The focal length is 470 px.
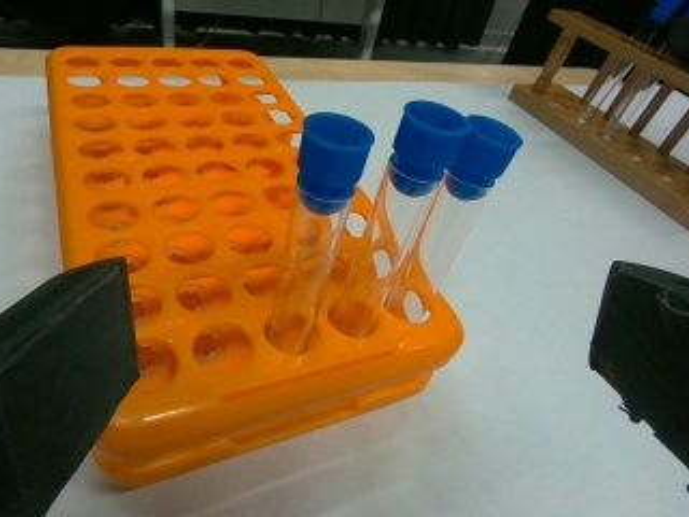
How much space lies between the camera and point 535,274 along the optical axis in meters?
0.28

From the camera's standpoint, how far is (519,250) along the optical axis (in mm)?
295

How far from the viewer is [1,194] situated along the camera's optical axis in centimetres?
22.8

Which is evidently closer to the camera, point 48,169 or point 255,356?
point 255,356

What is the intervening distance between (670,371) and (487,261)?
0.685 ft

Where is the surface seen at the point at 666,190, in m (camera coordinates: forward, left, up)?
(0.372, -0.247, 0.052)

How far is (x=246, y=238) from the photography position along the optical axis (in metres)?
0.18

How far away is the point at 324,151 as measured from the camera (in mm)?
100

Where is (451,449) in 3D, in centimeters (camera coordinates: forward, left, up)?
(18.6, -4.2, -7.5)

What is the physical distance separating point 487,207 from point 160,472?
0.26m

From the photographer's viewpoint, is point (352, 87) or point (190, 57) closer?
point (190, 57)

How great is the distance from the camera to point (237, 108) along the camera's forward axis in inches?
9.75

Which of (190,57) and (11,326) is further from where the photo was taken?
(190,57)

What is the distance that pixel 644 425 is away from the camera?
218 mm

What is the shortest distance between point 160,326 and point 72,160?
9.5cm

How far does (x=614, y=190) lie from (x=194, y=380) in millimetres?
373

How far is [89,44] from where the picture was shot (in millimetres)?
1464
